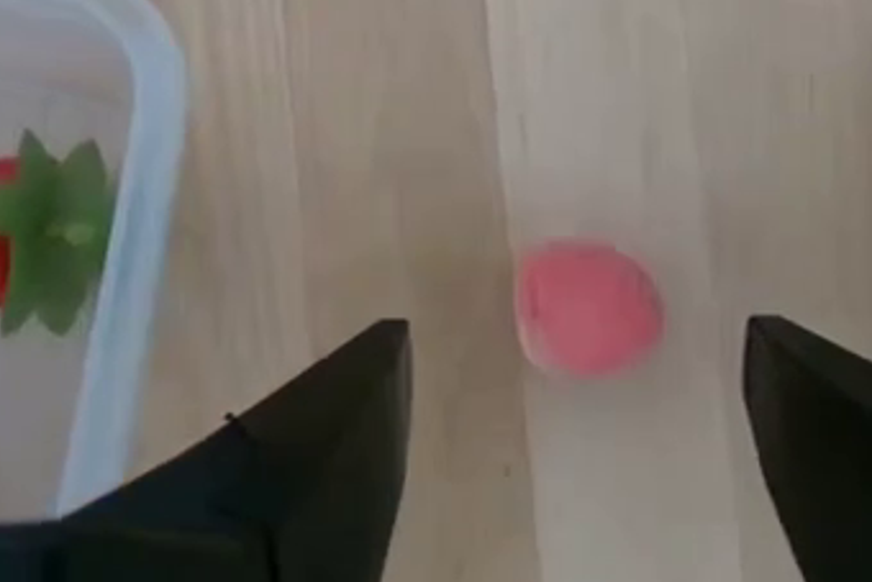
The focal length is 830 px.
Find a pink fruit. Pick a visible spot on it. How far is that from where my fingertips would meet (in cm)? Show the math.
Where the fingertips would meet: at (576, 350), depth ≈ 10.9 cm
Pink fruit: at (588, 306), depth ≈ 16.9 cm
Forward = object depth − fingertip depth = 16.9 − 10.9 = 6.0 cm
Right of the fingertips ≈ 0.8 cm
Down from the fingertips ≈ 0.1 cm
Straight-line distance = √(forward² + right² + down²) = √(6.0² + 0.8² + 0.1²) = 6.1 cm
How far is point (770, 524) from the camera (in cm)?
19.3
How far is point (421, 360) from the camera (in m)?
0.19
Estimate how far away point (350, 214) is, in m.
0.19
